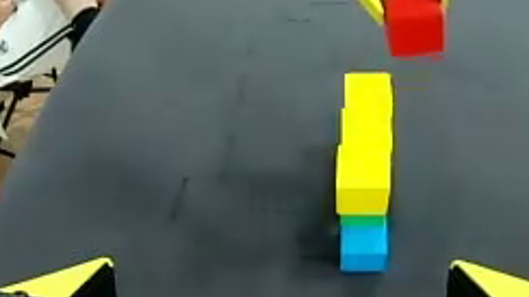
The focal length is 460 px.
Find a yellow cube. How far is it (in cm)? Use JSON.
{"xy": [360, 165], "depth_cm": 25.4}
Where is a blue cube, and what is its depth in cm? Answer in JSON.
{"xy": [360, 233], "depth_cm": 28.4}
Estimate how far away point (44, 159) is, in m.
0.395
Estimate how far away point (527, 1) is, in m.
0.490
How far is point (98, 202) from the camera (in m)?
0.357
